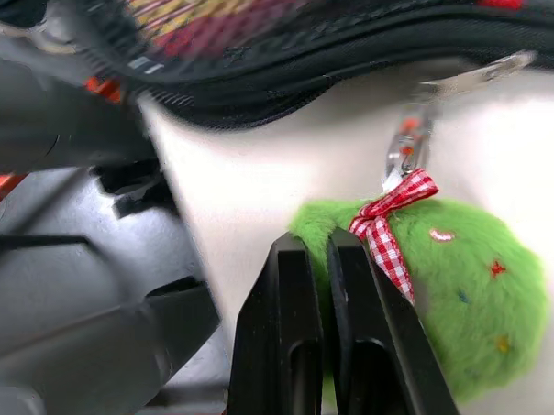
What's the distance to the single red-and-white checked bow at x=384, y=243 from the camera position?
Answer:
Its depth is about 3.6 in.
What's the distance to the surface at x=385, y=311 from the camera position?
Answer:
Its depth is about 2.6 in.
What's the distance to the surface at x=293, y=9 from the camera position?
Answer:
Its depth is about 4.0 in.
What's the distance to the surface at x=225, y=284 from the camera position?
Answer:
Its depth is about 4.3 in.
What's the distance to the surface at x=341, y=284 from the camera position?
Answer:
Its depth is about 2.8 in.
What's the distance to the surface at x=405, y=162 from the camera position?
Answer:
Its depth is about 4.2 in.
